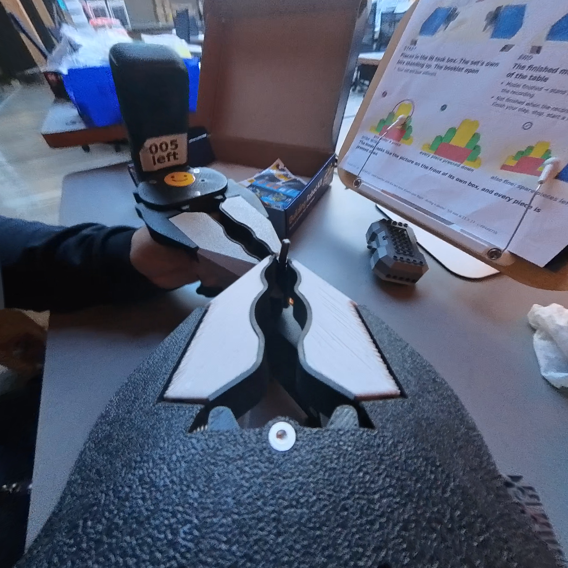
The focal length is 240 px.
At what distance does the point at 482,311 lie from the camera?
280 mm

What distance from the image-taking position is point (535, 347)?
246mm

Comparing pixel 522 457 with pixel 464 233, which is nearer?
pixel 522 457

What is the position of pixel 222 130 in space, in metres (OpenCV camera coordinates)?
(-0.143, -0.358, 0.556)

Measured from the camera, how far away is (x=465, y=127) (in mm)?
264

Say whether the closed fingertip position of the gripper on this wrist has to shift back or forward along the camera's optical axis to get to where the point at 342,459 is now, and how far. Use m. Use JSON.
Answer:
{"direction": "back", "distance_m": 0.105}

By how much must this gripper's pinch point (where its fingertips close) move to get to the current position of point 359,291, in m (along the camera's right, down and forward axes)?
(0.097, 0.023, 0.153)

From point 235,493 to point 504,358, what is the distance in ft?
1.01

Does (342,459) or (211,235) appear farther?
(211,235)

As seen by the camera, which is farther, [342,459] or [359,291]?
[359,291]

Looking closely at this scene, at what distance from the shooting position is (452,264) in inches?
12.97

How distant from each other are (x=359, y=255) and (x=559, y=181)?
0.20 metres

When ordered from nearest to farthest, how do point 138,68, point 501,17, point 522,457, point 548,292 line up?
point 138,68
point 522,457
point 501,17
point 548,292

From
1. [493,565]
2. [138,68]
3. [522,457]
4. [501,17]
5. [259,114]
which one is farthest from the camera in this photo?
[259,114]

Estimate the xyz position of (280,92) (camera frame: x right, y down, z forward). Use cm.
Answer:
(-0.8, -39.0, 48.6)

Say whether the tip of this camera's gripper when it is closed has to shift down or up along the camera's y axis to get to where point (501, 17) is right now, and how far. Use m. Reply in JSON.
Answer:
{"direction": "up", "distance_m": 0.252}

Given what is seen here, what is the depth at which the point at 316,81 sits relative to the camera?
45.2 cm

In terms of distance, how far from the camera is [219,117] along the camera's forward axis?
21.75 inches

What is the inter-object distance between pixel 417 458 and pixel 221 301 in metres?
0.08

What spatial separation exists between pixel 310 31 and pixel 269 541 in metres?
0.65

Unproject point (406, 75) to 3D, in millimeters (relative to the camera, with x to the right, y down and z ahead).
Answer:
(157, -266, 304)

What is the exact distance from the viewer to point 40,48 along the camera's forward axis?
2286mm

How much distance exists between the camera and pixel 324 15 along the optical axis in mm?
420

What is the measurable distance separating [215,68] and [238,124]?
12.3cm

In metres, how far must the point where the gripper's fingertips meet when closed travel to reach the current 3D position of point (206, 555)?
0.13

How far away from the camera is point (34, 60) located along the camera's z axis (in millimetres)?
3605

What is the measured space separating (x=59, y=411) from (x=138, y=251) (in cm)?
16.2
